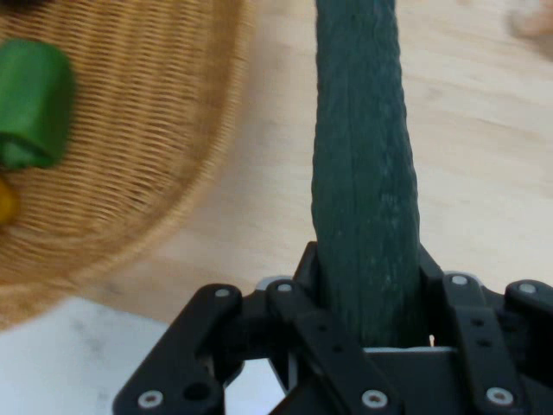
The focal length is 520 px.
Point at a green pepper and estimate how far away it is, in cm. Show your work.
Location: (34, 104)
Edges: (37, 41), (37, 166)
Size in pixels = 166 - 41 = 125 px
Physical size ≈ 8.6 cm
Distance from the camera = focal length × physical size / size in pixels = 520 × 8.6 / 125 = 35.8 cm
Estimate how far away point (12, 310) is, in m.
0.28
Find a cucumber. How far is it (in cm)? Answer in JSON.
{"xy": [365, 172], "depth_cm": 16.6}
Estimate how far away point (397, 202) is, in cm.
16.4
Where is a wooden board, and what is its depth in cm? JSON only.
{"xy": [484, 130], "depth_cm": 40.1}
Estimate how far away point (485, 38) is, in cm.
42.3
